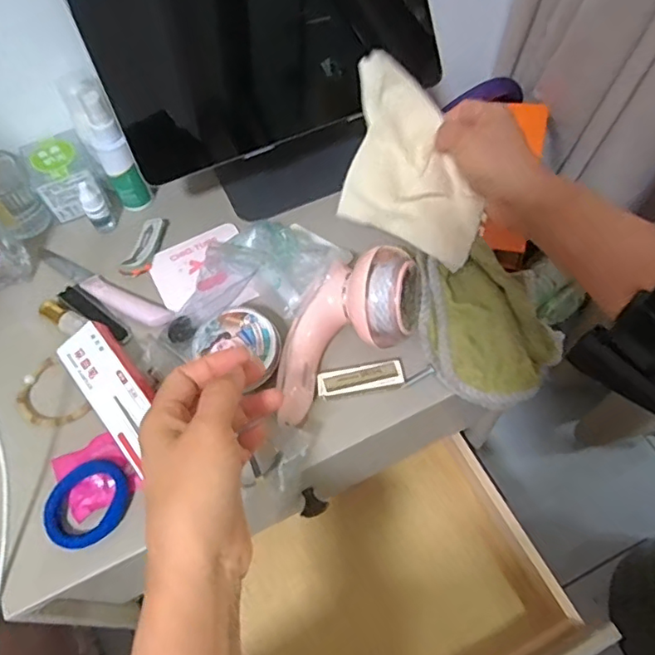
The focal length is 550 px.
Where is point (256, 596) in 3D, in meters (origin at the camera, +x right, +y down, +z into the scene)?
(-0.080, 0.300, 0.613)

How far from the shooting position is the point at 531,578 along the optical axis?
23.94 inches

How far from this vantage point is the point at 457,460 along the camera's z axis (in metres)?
0.675

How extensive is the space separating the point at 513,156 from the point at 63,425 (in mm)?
387

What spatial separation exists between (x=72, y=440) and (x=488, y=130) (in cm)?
38.5

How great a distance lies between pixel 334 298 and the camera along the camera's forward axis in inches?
17.06

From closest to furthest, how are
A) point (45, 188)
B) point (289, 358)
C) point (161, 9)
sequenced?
point (289, 358), point (45, 188), point (161, 9)

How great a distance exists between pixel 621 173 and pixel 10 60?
2.096ft

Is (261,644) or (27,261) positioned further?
(261,644)

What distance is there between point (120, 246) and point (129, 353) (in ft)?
0.392

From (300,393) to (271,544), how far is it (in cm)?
31.0

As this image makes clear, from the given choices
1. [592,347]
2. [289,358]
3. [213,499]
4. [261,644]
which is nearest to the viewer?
[213,499]

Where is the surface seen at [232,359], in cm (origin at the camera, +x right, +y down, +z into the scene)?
(-5.6, 1.9, 32.6)

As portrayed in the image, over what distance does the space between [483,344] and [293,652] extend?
40.1 cm

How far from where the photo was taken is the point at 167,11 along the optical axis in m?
2.514

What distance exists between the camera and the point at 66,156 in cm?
50.5

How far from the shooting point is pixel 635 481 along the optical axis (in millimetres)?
815

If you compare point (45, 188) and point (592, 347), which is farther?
point (45, 188)

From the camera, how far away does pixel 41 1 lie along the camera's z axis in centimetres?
47.4

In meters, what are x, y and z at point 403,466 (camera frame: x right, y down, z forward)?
(0.093, 0.169, 0.674)

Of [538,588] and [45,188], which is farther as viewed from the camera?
[538,588]

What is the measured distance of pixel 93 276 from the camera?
505 millimetres

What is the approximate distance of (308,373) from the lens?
420 mm
